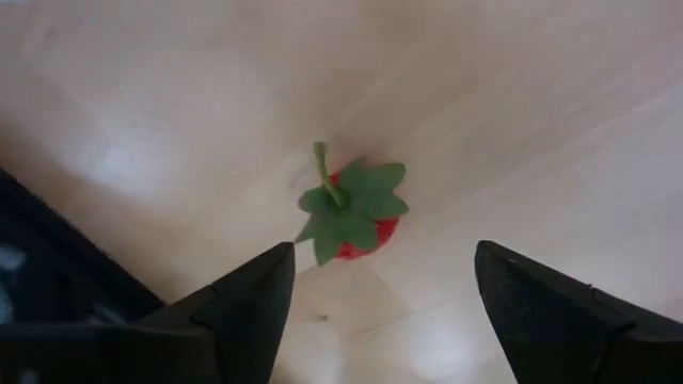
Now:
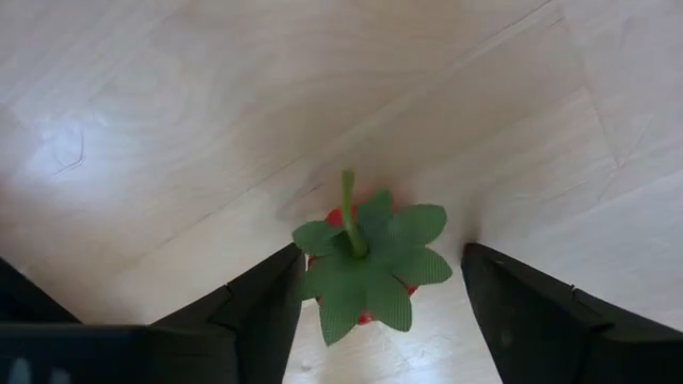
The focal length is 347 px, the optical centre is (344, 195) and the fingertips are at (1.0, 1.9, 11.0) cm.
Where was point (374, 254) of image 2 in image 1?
[353, 204]
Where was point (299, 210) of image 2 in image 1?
[306, 181]
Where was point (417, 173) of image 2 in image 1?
[394, 139]
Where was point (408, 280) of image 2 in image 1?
[378, 217]
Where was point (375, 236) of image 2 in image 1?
[353, 191]
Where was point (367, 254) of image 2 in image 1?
[348, 205]
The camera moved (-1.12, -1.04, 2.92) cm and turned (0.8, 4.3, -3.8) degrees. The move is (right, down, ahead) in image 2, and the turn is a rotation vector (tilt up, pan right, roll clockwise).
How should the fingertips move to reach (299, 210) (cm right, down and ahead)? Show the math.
Match in image 1: (306, 181)
Lens distortion: small
Without the rotation = (306, 181) rotated by (-0.8, -4.3, 3.8) degrees = (280, 182)
Shift in y = 182 − 210 = -28 px
Pixels from centre = 182 − 195 = -13 px
Depth = (focal length × move down − pixels from centre × move ahead) ÷ shift = (347 × (-1.04) − (-13) × 2.92) ÷ (-28) = (-360.88 − (-37.96)) ÷ (-28) = -322.92 ÷ (-28) = 11.5 cm
Right of the camera = (x − centre x) × depth ÷ focal length = (299 − 344) × 11.5 ÷ 347 = -1.5 cm
Down from the camera = (y − centre y) × depth ÷ focal length = (210 − 195) × 11.5 ÷ 347 = 0.5 cm
From the fingertips = (right, down, depth) − fingertips = (-1.5, 0.5, 11.5) − (1.0, 1.9, 11.0) = (-2.5, -1.4, 0.5) cm
If I closed now, would that point be between the fingertips? maybe
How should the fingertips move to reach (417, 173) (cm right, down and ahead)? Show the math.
Match in image 1: (394, 139)
Lens distortion: small
Without the rotation = (394, 139) rotated by (-0.8, -4.3, 3.8) degrees = (371, 147)
Shift in x = 371 − 417 = -46 px
Pixels from centre = 371 − 344 = 27 px
Depth = (focal length × move right − pixels from centre × move ahead) ÷ shift = (347 × (-1.12) − 27 × 2.92) ÷ (-46) = (-388.64 − 78.84) ÷ (-46) = -467.48 ÷ (-46) = 10.2 cm
Right of the camera = (x − centre x) × depth ÷ focal length = (417 − 344) × 10.2 ÷ 347 = 2.1 cm
Down from the camera = (y − centre y) × depth ÷ focal length = (173 − 195) × 10.2 ÷ 347 = -0.6 cm
From the fingertips = (right, down, depth) − fingertips = (2.1, -0.6, 10.2) − (1.0, 1.9, 11.0) = (1.1, -2.5, -0.8) cm
If I closed now, would that point be between the fingertips? no
